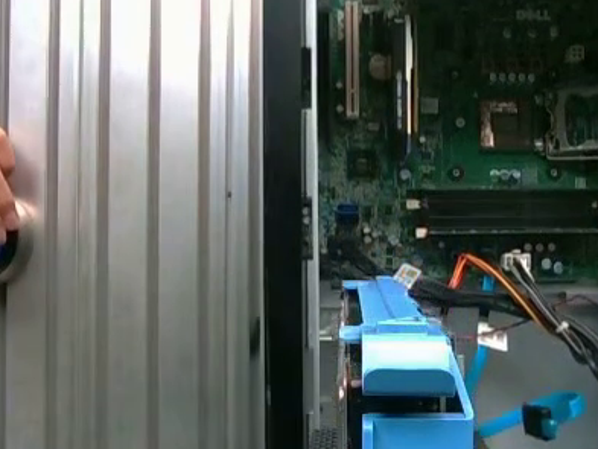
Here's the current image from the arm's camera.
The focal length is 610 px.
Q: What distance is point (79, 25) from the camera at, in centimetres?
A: about 49.3 centimetres
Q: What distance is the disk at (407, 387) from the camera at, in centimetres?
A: about 11.0 centimetres
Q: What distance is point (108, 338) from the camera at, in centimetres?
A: about 48.4 centimetres
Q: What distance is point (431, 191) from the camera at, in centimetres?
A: about 44.3 centimetres
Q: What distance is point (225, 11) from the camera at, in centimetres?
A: about 48.4 centimetres
